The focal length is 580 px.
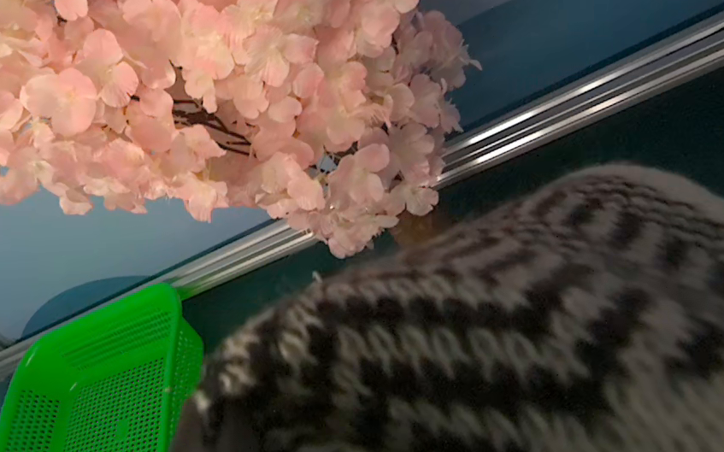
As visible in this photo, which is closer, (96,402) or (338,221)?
(338,221)

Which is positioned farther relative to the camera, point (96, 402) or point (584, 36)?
point (96, 402)

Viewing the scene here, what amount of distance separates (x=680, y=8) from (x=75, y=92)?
602 millimetres

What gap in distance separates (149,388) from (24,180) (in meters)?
0.606

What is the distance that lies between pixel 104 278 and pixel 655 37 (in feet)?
2.559

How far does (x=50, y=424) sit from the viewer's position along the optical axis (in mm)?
930

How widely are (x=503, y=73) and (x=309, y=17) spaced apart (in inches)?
16.89

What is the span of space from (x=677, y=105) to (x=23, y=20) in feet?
2.092

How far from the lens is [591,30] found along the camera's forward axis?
2.168 ft

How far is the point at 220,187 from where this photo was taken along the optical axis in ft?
1.211

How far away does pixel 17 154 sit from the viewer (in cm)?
32.2

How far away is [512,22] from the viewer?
0.640 metres

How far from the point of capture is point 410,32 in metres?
0.418

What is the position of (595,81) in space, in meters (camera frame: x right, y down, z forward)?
(0.233, -0.148, 0.682)

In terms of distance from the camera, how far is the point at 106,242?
808 millimetres

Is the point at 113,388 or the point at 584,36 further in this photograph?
the point at 113,388

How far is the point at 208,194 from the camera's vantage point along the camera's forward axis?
368 millimetres

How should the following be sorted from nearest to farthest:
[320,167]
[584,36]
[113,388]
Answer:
1. [320,167]
2. [584,36]
3. [113,388]

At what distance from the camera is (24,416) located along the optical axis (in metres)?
0.903

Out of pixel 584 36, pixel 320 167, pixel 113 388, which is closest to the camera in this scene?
pixel 320 167

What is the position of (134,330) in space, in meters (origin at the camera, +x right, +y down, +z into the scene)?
(-0.360, 0.157, 0.889)

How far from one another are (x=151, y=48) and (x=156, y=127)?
5.3 cm

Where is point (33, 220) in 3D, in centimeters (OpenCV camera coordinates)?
(-47.2, -0.1, 75.4)
